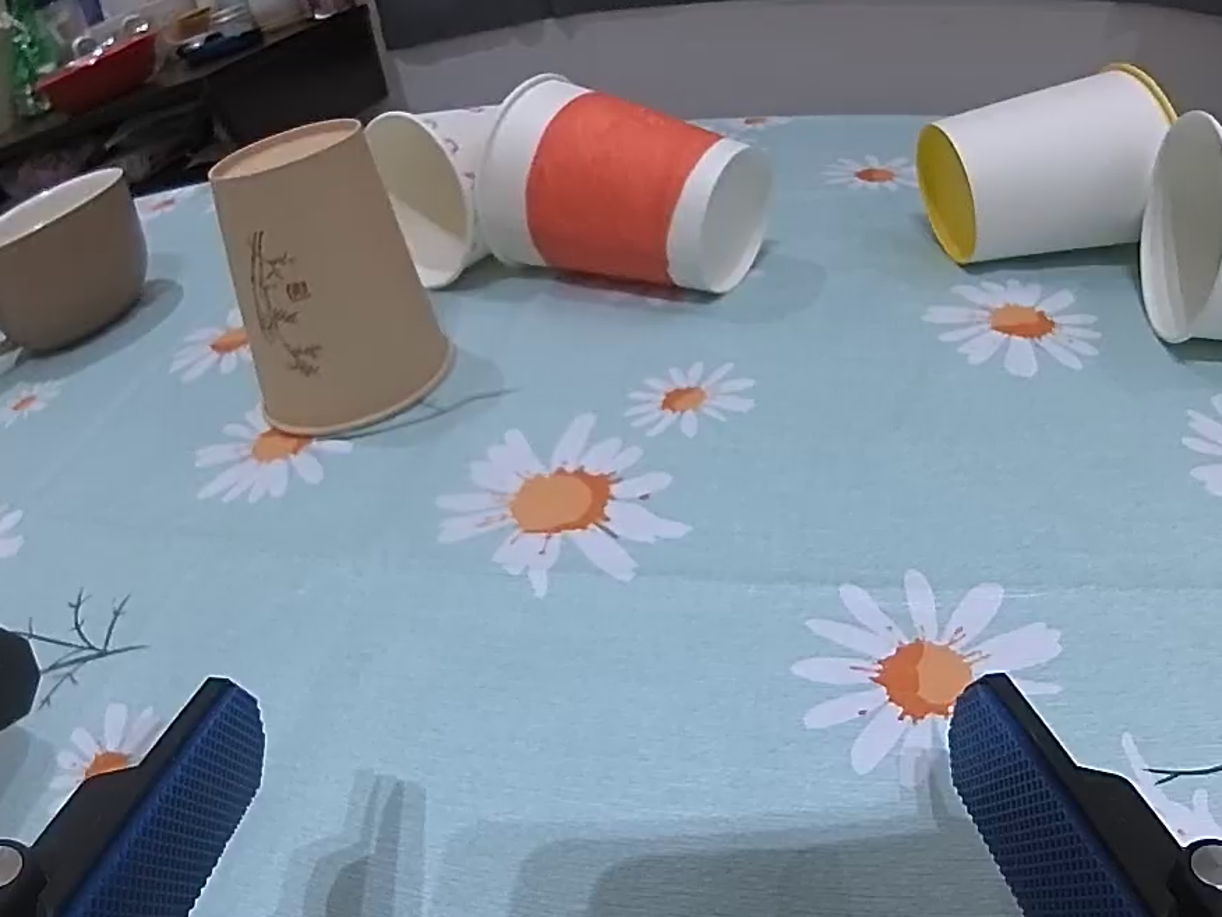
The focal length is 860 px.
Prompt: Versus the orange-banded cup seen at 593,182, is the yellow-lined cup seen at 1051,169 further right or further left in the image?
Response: Right.

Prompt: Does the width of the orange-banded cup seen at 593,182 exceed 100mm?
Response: No.

